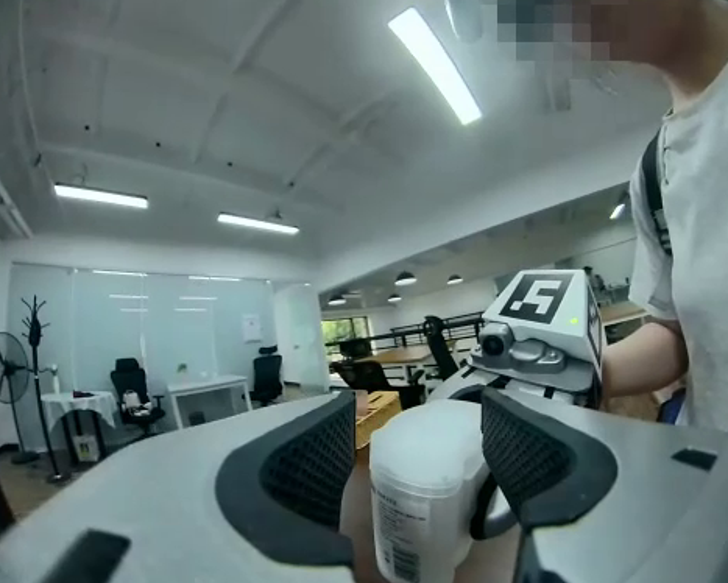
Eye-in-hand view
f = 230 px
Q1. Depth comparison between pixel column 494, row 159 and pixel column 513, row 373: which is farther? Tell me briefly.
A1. Pixel column 494, row 159, it's more distant.

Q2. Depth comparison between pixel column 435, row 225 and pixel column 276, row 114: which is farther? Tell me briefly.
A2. Pixel column 435, row 225, it's more distant.

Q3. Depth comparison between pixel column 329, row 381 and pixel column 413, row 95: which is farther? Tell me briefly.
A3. Pixel column 329, row 381, it's more distant.

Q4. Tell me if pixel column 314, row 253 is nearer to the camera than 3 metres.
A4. nope

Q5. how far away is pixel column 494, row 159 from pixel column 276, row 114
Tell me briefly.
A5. My estimate is 2.97 metres.

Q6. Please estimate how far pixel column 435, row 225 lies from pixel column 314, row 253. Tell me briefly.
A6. Close to 2.93 metres.

